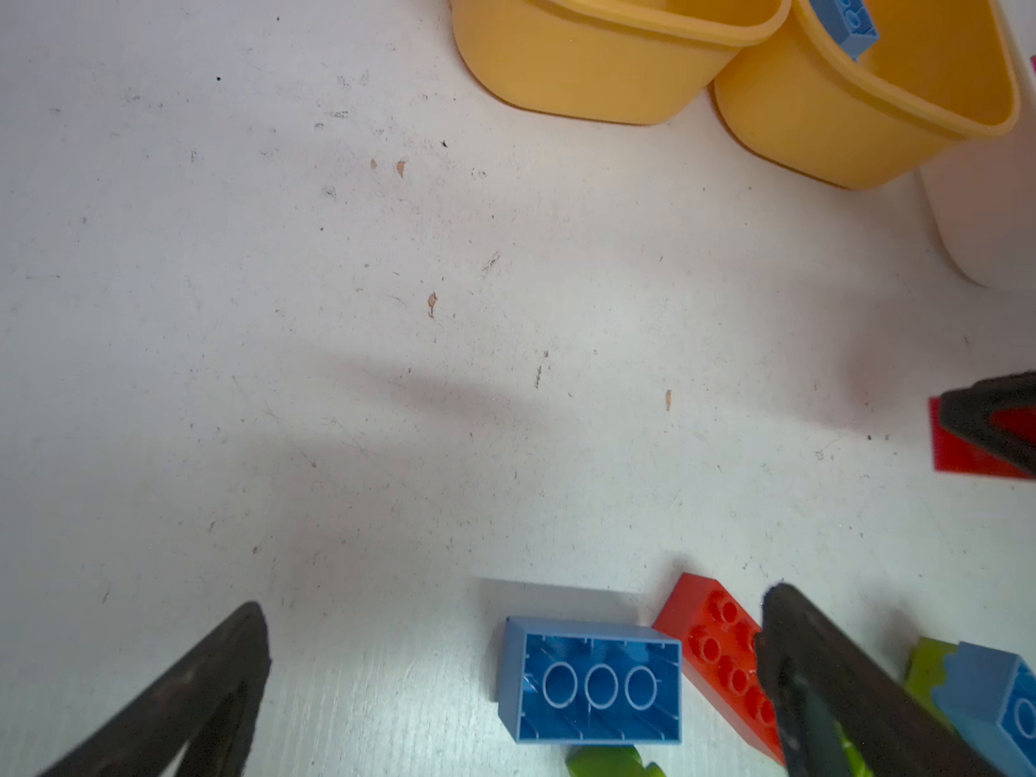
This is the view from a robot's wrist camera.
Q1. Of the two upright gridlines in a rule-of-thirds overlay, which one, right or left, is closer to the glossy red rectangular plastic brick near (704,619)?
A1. right

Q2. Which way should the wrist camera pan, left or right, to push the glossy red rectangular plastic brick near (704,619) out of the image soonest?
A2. left

